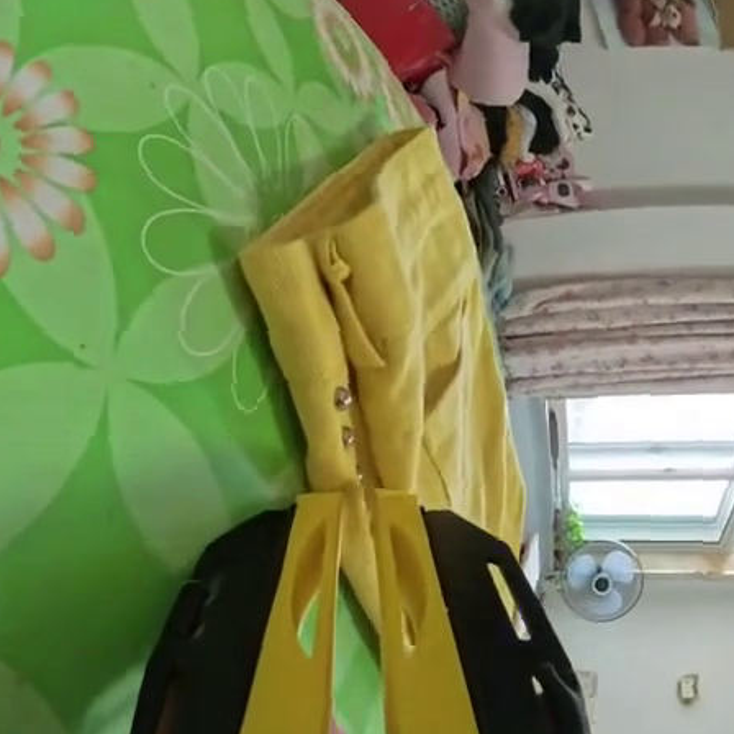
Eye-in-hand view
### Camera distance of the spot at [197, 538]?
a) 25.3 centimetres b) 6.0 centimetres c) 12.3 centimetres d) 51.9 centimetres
c)

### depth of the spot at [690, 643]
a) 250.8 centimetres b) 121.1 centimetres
a)

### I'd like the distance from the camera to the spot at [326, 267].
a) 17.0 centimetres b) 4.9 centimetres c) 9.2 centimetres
a)

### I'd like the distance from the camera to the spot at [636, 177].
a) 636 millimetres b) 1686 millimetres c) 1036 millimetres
b)

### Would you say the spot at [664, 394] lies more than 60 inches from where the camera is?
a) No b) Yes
b)

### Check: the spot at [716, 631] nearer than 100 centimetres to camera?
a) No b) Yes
a)

